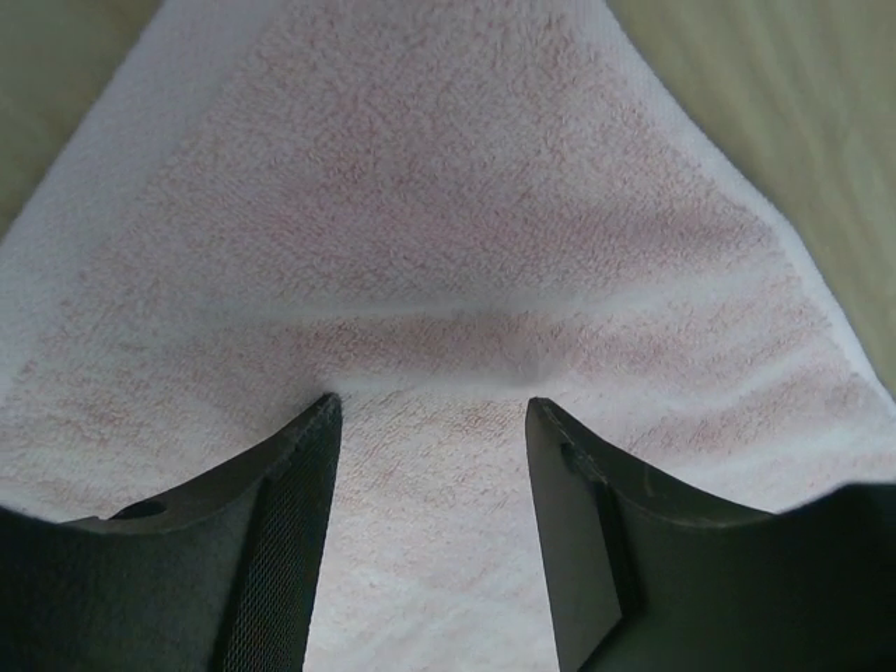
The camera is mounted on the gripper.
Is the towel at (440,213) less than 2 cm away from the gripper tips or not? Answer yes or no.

No

